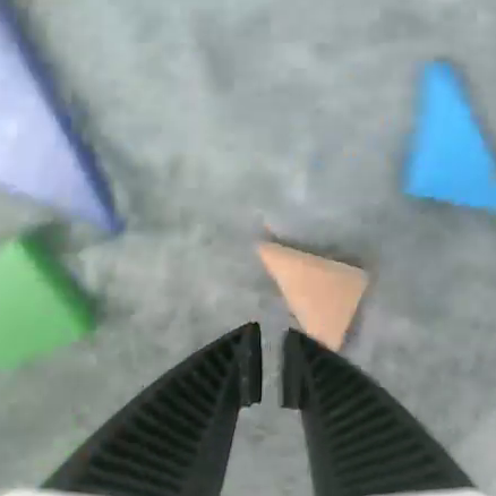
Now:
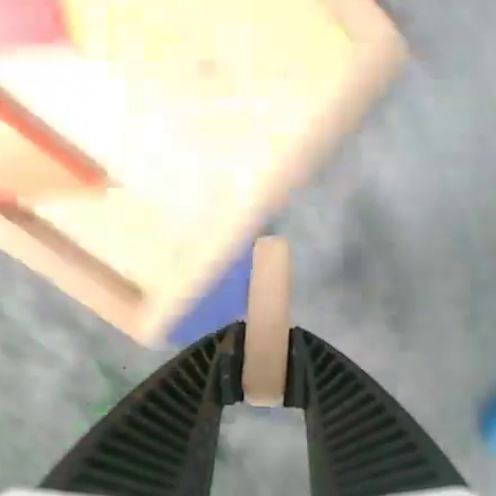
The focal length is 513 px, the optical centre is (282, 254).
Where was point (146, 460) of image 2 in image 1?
on the gripper
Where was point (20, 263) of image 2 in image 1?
out of view
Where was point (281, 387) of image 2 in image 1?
moved
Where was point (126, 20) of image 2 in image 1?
out of view
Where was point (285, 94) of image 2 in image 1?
out of view
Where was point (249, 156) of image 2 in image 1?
out of view
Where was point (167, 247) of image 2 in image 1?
out of view
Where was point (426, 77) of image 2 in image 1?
out of view
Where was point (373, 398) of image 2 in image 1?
on the gripper
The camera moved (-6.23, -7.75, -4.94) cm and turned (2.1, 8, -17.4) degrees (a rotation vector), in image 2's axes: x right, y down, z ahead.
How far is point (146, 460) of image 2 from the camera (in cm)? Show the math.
Same point in image 1: it moves with the camera, so can't triangulate
Depth ≈ 8.4 cm
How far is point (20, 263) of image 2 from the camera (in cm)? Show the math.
Same point in image 1: out of view, so can't triangulate
Depth ≈ 16.7 cm
